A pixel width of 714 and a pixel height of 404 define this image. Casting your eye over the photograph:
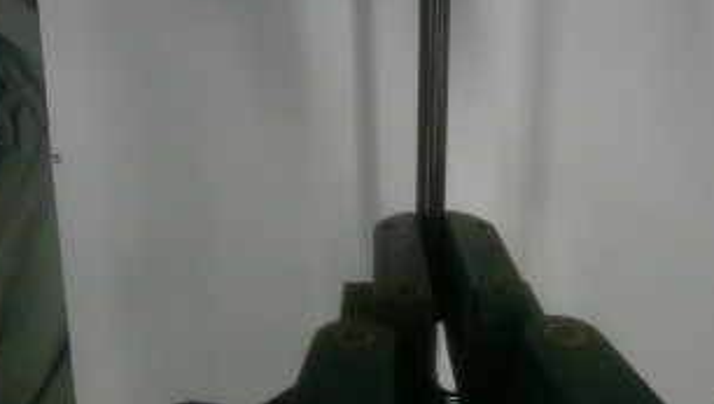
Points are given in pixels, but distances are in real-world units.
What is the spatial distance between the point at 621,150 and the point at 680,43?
3.6 cm

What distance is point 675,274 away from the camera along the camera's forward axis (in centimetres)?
15.2

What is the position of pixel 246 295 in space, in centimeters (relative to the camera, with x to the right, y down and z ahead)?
(-3.6, 3.1, 16.8)

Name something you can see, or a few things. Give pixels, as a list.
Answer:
- rod [432, 80]

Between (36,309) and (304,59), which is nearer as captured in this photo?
(304,59)

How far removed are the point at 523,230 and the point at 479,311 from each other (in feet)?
0.293

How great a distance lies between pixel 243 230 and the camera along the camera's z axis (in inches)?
6.57

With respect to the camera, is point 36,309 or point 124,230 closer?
point 124,230

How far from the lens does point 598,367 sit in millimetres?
62

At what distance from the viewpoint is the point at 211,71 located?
0.164 meters

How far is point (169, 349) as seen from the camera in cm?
17.3

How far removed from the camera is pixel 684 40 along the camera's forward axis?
0.147 metres

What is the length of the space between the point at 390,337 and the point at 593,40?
125mm

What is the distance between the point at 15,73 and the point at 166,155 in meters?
0.140

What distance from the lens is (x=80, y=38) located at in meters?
0.169

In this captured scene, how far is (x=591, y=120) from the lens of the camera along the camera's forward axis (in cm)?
15.2

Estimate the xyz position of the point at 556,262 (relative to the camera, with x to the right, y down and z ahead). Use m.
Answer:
(0.063, 0.019, 0.156)
